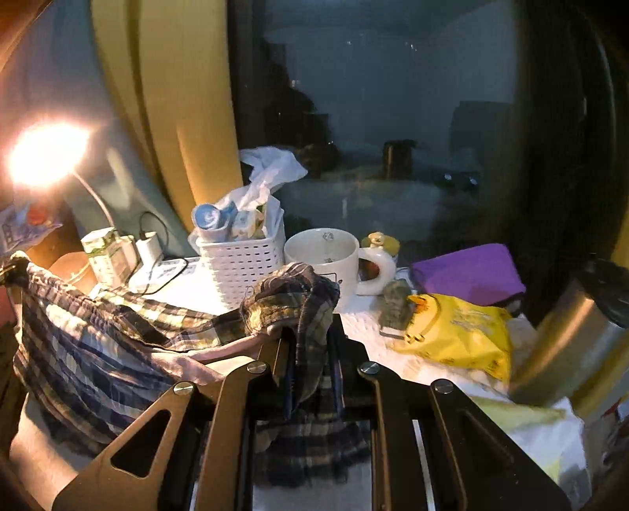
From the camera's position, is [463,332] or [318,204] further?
[318,204]

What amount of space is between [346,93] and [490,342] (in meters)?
0.378

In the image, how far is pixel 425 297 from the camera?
24.1cm

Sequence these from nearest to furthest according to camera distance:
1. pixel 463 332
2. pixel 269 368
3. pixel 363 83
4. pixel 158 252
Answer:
pixel 269 368 < pixel 463 332 < pixel 363 83 < pixel 158 252

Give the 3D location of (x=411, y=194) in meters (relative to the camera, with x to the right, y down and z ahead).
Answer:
(0.191, -0.120, 0.418)

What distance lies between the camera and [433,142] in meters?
0.354

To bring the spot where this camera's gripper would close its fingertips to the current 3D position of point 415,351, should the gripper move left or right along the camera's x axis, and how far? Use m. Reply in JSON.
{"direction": "right", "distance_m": 0.103}

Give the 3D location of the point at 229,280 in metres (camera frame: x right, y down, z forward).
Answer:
(-0.101, 0.027, 0.291)

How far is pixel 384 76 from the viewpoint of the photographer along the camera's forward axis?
288 mm

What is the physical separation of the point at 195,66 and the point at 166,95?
0.072 m

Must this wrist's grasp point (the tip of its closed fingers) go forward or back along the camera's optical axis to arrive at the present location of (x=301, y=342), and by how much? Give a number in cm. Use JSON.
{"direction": "back", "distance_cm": 3.9}

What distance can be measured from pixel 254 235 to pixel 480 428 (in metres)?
0.256

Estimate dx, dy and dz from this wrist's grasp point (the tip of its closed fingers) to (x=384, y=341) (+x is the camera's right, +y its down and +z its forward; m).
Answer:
(0.087, 0.062, 0.138)

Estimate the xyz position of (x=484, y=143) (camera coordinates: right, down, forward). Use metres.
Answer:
(0.342, -0.227, 0.346)

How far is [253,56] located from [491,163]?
0.482 m

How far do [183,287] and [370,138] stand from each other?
0.386 meters

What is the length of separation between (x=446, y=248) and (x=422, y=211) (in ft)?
0.389

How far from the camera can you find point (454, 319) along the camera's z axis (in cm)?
20.4

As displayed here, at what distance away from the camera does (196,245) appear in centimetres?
29.1

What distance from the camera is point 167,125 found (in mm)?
259

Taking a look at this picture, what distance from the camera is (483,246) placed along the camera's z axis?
13.97 inches

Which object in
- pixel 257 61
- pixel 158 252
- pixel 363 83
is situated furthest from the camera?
pixel 158 252

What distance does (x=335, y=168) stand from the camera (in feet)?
1.256

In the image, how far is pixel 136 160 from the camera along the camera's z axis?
0.861ft

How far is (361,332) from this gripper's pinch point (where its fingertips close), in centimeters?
17.4

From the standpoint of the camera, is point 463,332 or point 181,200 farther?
point 181,200
